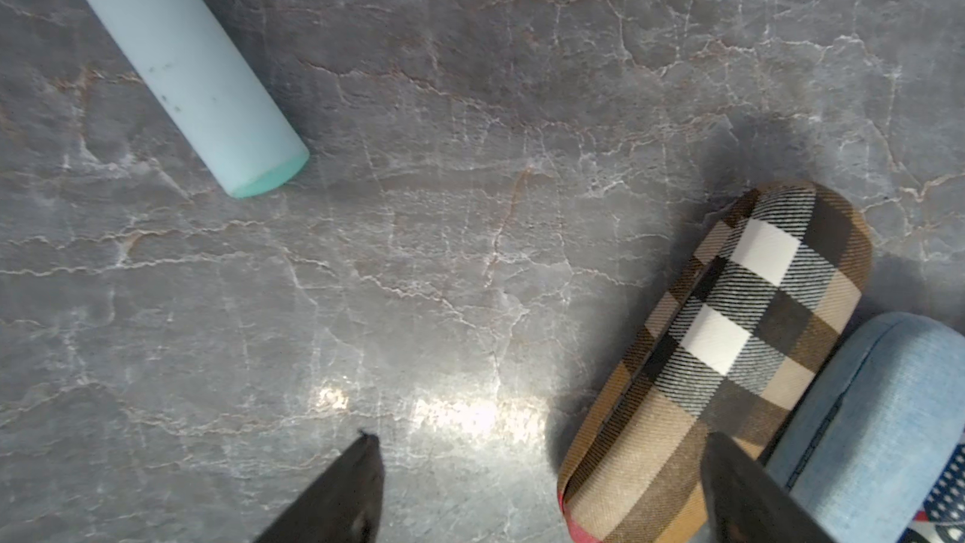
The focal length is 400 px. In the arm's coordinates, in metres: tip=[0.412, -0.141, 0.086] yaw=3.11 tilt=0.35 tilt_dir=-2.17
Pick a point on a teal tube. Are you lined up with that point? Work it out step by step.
Teal tube: pixel (163, 27)
Spot straight below the gripper: (500, 330)
Error right in the picture ≈ -0.089 m
Error up in the picture ≈ 0.096 m
Picture right, in the arm's axes = (cos(yaw), sin(yaw)) = (cos(3.11), sin(3.11)) = (-1.000, 0.032)
Picture up, in the arm's axes = (-sin(yaw), cos(yaw)) = (-0.032, -1.000)
Move = error right * picture right + error up * picture up = -0.089 * (-1.000, 0.032) + 0.096 * (-0.032, -1.000) = (0.086, -0.099) m
Target = tip + move = (0.412, -0.141) + (0.086, -0.099) = (0.498, -0.240) m
Distance to move = sqrt(0.086^2 + (-0.099)^2) = 0.131 m
Lined up (within 0.02 m)? 0.131 >= 0.02, so no
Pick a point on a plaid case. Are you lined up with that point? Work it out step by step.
Plaid case: pixel (726, 355)
Spot straight below the gripper: (500, 330)
Error right in the picture ≈ 0.072 m
Error up in the picture ≈ 0.002 m
Picture right, in the arm's axes = (cos(yaw), sin(yaw)) = (cos(3.11), sin(3.11)) = (-1.000, 0.032)
Picture up, in the arm's axes = (-sin(yaw), cos(yaw)) = (-0.032, -1.000)
Move = error right * picture right + error up * picture up = 0.072 * (-1.000, 0.032) + 0.002 * (-0.032, -1.000) = (-0.072, 0.000) m
Target = tip + move = (0.412, -0.141) + (-0.072, 0.000) = (0.340, -0.141) m
Distance to move = sqrt((-0.072)^2 + 0.000^2) = 0.072 m
Lined up (within 0.02 m)? 0.072 >= 0.02, so no
